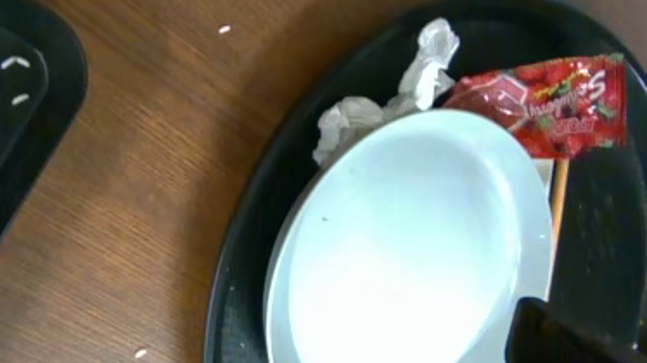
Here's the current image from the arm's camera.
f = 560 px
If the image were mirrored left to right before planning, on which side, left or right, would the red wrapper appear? Left
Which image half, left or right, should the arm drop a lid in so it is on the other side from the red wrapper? Left
